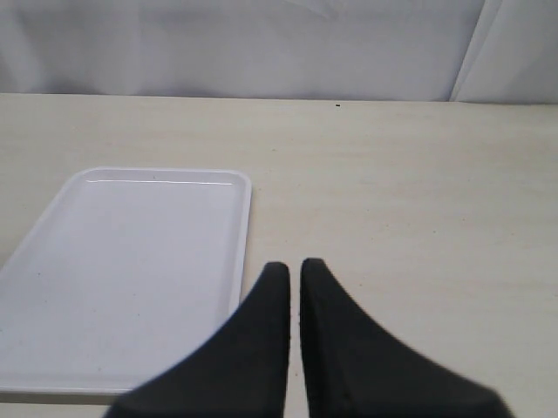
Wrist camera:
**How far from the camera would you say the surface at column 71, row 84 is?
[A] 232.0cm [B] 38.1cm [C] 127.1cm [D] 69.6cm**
[D] 69.6cm

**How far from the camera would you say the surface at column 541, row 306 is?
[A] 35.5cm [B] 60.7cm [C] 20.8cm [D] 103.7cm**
[A] 35.5cm

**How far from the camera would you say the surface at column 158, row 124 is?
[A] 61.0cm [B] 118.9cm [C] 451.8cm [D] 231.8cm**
[A] 61.0cm

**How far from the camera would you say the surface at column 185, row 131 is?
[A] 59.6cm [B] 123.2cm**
[A] 59.6cm

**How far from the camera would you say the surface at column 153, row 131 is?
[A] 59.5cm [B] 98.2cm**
[A] 59.5cm

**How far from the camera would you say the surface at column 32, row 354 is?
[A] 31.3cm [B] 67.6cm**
[A] 31.3cm

